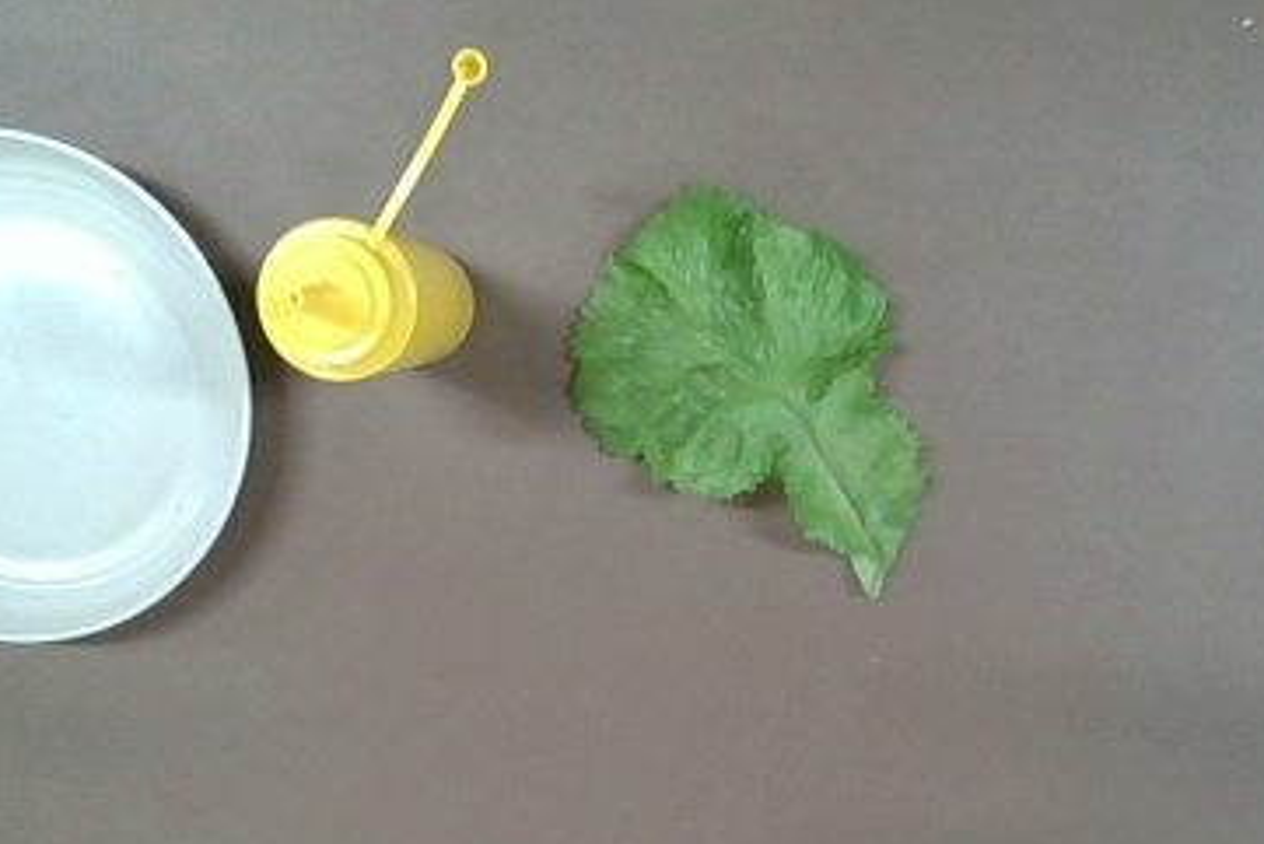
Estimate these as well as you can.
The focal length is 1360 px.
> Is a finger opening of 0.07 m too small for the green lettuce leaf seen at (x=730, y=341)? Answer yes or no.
Yes.
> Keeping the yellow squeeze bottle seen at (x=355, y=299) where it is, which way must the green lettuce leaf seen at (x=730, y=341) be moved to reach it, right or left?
left
